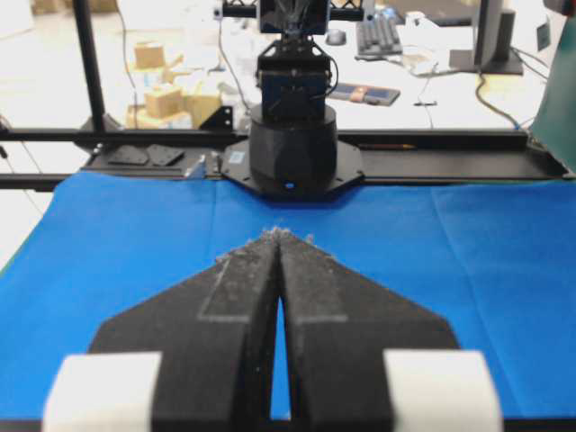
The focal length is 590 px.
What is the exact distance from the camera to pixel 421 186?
0.821 m

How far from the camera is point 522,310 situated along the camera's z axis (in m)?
0.583

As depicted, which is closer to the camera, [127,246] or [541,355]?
[541,355]

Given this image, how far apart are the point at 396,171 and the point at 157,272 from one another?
41.8cm

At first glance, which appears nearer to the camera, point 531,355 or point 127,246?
point 531,355

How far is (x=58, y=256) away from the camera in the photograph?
2.327ft

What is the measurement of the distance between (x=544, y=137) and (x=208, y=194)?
0.526 m

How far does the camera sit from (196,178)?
87.3 cm

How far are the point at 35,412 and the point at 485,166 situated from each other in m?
0.709

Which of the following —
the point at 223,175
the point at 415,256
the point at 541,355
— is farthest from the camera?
the point at 223,175

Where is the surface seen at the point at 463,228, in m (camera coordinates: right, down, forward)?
(0.221, 0.004, 0.721)

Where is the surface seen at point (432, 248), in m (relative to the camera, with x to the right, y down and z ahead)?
(0.173, 0.028, 0.685)

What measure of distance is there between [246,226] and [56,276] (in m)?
0.234

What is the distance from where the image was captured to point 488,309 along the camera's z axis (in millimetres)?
588

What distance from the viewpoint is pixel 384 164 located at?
0.931 metres

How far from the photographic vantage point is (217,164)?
0.918 metres

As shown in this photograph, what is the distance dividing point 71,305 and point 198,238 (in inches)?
6.85

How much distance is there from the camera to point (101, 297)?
0.637 meters

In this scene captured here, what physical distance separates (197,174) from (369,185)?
25.5cm

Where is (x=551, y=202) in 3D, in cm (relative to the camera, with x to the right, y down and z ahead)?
(34.8, -2.9, 76.2)

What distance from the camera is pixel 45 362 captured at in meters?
0.556

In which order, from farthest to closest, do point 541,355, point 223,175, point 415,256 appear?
point 223,175
point 415,256
point 541,355

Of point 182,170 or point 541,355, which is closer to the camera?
point 541,355
